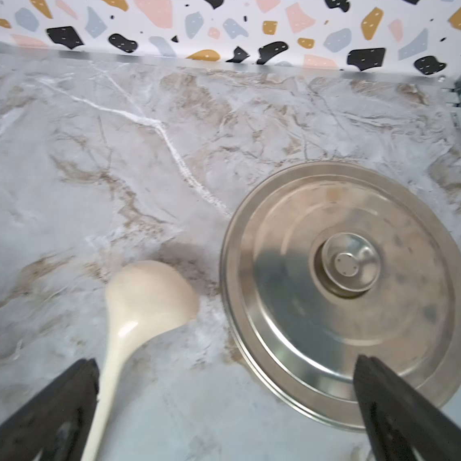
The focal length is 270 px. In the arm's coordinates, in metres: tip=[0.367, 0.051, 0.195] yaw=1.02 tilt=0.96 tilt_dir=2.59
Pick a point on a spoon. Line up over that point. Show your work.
Spoon: pixel (151, 294)
Spot straight below the gripper: (231, 373)
Error right in the picture ≈ -0.063 m
Error up in the picture ≈ 0.051 m
Picture right, in the arm's axes = (cos(yaw), sin(yaw)) = (cos(1.02), sin(1.02)) = (0.523, 0.852)
Picture up, in the arm's axes = (-sin(yaw), cos(yaw)) = (-0.852, 0.523)
Move = error right × picture right + error up × picture up = -0.063 × (0.523, 0.852) + 0.051 × (-0.852, 0.523) = (-0.076, -0.027) m
New position = tip + move = (0.367, 0.051) + (-0.076, -0.027) = (0.291, 0.024) m
Distance to move = √((-0.076)² + (-0.027)²) = 0.081 m
Lined up before the move (within 0.02 m)? 0.081 ≥ 0.02, so no
